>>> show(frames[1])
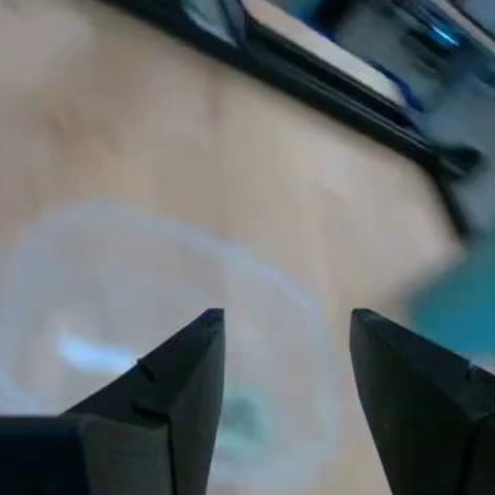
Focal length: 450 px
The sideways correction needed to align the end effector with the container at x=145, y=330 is 5.9 cm left.
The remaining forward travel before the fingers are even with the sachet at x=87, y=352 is 7.3 cm.
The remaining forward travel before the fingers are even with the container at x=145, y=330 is 9.6 cm.
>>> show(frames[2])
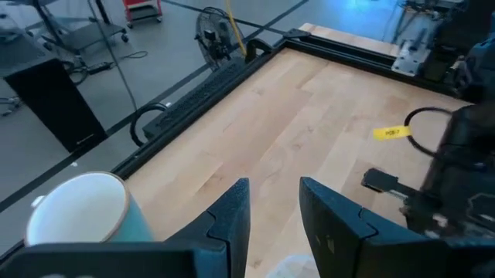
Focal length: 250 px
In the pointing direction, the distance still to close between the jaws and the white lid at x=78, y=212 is 11.3 cm.
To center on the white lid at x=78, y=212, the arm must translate left.
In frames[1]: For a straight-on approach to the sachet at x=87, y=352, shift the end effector 8.0 cm left and 5.7 cm down.
